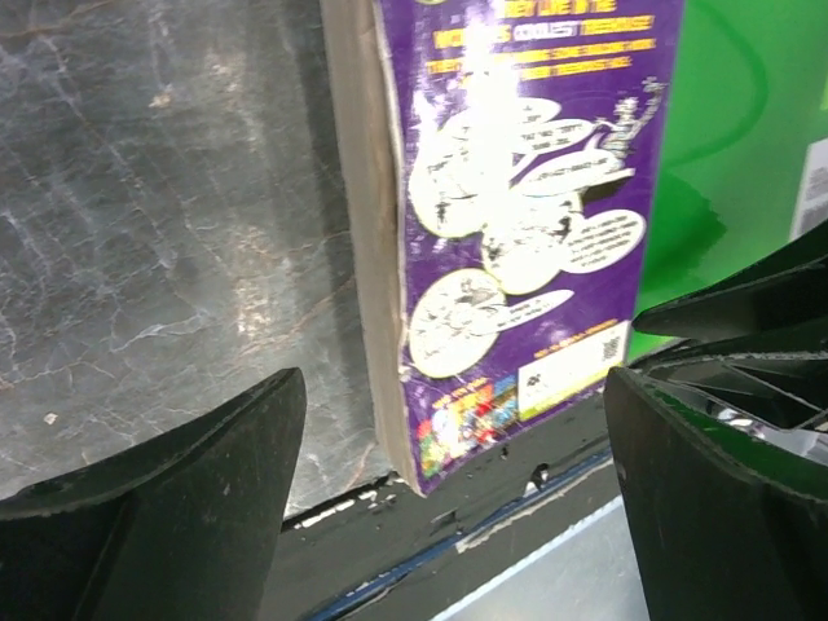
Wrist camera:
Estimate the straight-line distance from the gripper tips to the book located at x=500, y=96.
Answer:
8.9 cm
